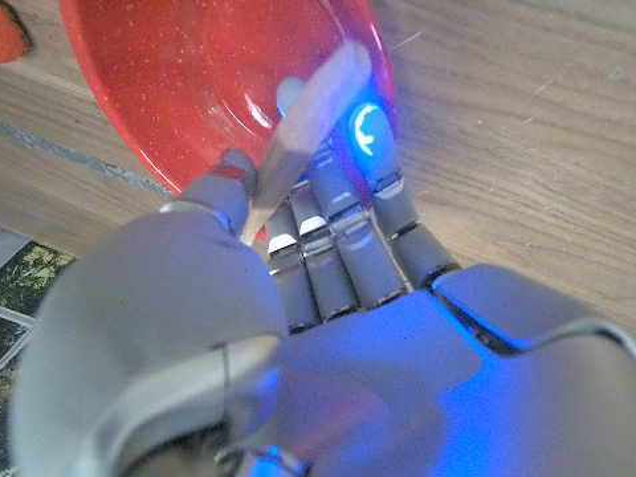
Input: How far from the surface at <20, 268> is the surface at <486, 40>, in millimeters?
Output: 689
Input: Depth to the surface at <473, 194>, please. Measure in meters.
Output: 0.188
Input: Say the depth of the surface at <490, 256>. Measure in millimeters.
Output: 218
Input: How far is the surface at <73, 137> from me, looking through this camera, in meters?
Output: 0.292
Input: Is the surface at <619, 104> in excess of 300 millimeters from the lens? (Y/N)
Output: N.
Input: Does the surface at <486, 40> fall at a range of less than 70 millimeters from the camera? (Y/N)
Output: N.
